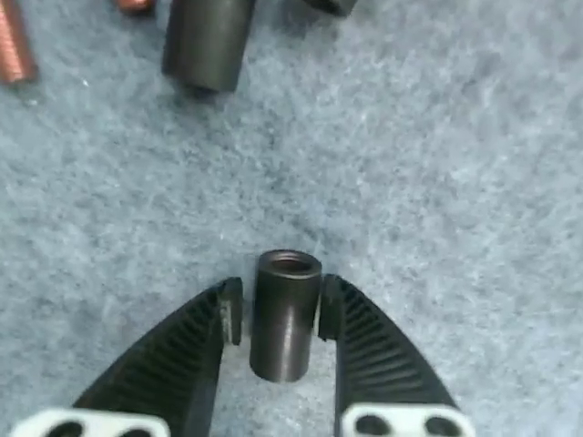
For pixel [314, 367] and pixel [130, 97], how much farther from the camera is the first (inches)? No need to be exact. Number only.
1
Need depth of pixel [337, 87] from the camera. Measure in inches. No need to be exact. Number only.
4
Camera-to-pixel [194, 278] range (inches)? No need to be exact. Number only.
5
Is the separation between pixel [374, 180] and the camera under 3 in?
no
